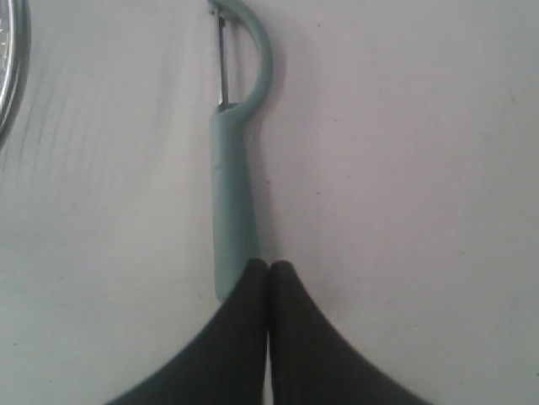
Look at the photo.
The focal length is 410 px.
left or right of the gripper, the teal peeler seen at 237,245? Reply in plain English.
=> Measured against the claw, the teal peeler seen at 237,245 lies left.
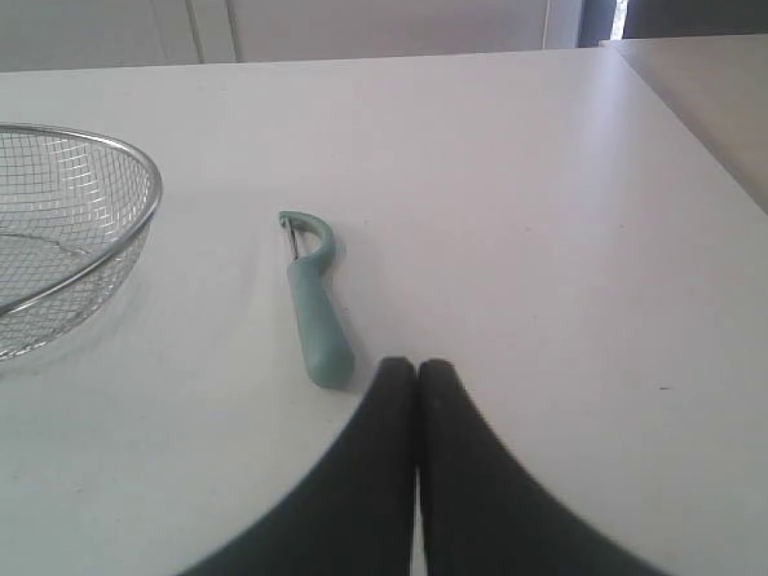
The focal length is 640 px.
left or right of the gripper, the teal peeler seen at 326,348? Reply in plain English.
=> Measured against the claw, the teal peeler seen at 326,348 lies left.
